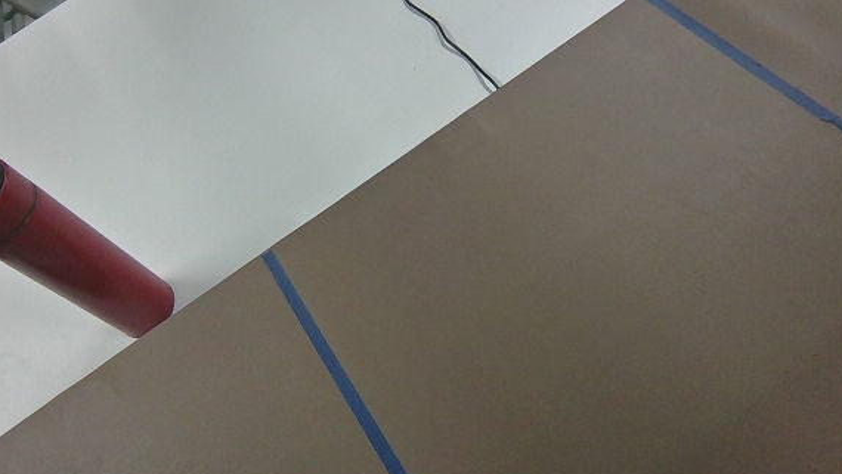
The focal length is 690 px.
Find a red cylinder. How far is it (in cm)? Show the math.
Pixel: (14, 219)
Endpoints: (38, 281), (81, 221)
Apparent span = √((81 − 38)² + (281 − 221)²) = 74 px
Physical span ≈ 6.3 cm
Depth = focal length × physical span ÷ apparent span = 690 × 6.3 ÷ 74 = 58.7 cm
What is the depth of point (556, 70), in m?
0.59
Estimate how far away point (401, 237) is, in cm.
54.4
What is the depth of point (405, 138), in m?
0.73
